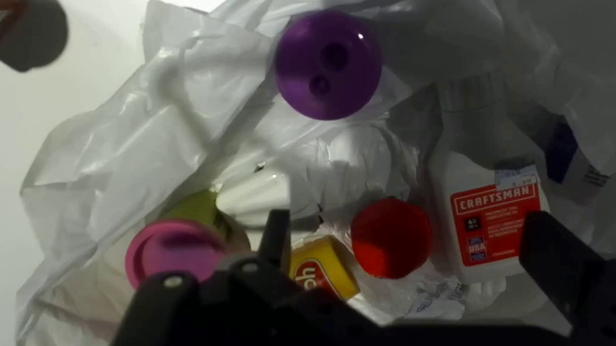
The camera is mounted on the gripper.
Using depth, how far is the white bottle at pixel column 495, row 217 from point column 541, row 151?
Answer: About 4.0cm.
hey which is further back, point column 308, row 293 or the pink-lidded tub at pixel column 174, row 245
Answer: The pink-lidded tub at pixel column 174, row 245.
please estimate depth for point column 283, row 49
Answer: About 17.5cm.
